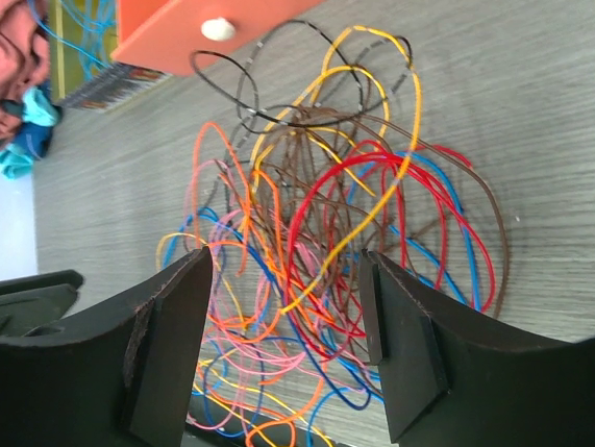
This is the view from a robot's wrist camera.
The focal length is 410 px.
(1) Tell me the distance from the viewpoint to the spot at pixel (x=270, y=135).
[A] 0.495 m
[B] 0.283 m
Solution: B
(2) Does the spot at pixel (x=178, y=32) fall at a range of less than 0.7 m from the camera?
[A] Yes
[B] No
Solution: A
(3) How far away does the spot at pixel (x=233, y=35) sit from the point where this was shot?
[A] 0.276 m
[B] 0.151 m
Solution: A
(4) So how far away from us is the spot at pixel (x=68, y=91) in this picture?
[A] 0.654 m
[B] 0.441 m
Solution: B
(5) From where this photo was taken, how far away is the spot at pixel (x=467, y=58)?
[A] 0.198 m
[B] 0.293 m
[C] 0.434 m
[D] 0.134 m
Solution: A
